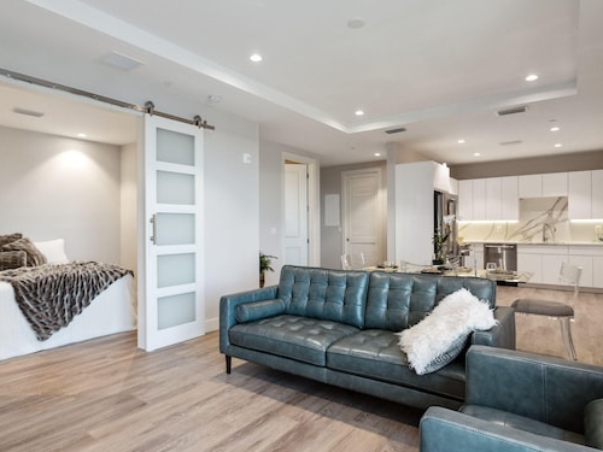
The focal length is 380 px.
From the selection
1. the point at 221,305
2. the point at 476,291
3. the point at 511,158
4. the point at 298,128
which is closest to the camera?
the point at 476,291

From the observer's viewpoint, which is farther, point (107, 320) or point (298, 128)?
point (298, 128)

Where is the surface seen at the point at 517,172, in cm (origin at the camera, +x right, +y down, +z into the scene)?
(453, -110, 799)

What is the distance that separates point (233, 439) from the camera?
7.29 feet

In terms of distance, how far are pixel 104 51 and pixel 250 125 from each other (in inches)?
84.1

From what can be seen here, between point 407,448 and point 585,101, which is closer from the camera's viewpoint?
point 407,448

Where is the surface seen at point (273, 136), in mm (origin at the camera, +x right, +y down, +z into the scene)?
(-443, -1397, 6042)

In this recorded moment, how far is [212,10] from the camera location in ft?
9.32

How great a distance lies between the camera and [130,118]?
207 inches

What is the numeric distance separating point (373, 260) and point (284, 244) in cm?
236

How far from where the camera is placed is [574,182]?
7189 millimetres

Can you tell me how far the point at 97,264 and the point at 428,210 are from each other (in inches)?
188

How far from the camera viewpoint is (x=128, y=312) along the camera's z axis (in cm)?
464

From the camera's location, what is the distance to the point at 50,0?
2.58m

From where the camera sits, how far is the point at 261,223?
6003 mm

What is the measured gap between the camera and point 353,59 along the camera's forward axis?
3.63 m

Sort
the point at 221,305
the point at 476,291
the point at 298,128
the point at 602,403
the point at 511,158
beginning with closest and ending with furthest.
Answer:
the point at 602,403 < the point at 476,291 < the point at 221,305 < the point at 298,128 < the point at 511,158

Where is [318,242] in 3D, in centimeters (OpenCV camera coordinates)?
(35, 34, 758)

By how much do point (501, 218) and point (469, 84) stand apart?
457 cm

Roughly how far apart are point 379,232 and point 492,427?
6.77m

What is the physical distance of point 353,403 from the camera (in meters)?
2.67

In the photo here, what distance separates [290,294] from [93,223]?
4597 millimetres

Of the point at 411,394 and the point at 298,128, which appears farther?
the point at 298,128
